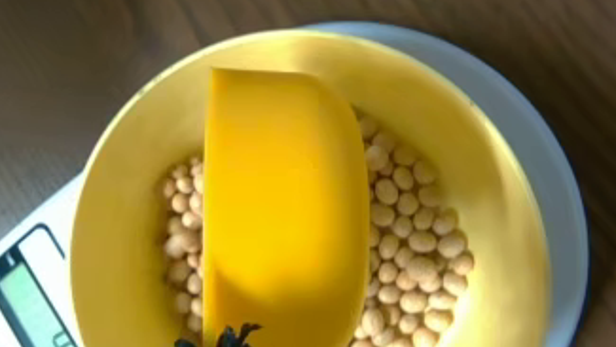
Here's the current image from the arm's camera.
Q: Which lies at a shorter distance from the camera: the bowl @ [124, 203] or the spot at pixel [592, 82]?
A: It looks like the bowl @ [124, 203] is nearer.
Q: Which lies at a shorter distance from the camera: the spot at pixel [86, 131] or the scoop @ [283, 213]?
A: It looks like the scoop @ [283, 213] is nearer.
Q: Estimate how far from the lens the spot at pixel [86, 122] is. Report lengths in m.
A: Maybe 0.25 m.
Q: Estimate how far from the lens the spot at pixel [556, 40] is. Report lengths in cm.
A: 23 cm from the camera.
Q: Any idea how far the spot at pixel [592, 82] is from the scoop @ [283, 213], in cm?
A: About 15 cm apart.
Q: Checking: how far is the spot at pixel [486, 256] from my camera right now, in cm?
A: Somewhere near 17 cm.
